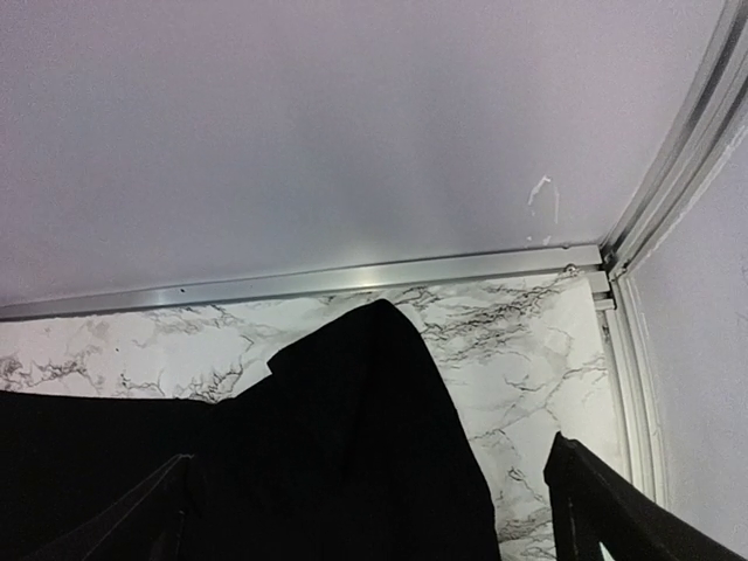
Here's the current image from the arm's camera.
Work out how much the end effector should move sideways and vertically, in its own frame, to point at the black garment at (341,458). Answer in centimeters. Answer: 1.8 cm to the left and 16.5 cm down
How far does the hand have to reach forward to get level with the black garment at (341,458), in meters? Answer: About 0.138 m
